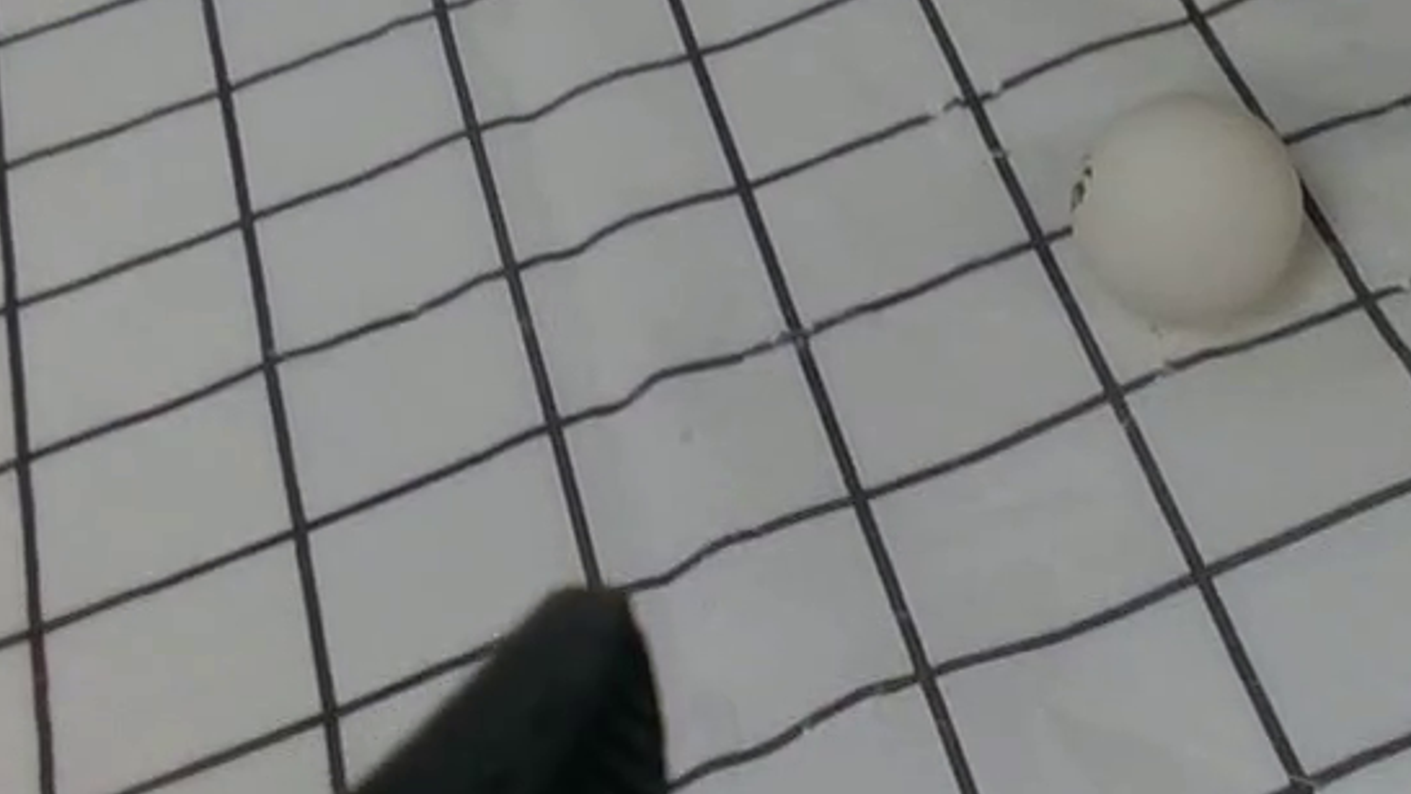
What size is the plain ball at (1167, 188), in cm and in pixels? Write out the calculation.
Physical size ≈ 3.9 cm
Edges: (1108, 129), (1271, 292)
Apparent size = √((1271 − 1108)² + (292 − 129)²) = 231 px
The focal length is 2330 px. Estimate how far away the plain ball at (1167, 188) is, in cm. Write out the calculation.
Depth = focal length × physical size ÷ apparent size = 2330 × 3.9 ÷ 231 = 39.3 cm
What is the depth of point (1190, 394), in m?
0.403
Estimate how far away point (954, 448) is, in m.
0.403
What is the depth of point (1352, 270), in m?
0.414
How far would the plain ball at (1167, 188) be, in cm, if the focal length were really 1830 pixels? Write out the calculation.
Depth = focal length × physical size ÷ apparent size = 1830 × 3.9 ÷ 231 = 30.9 cm
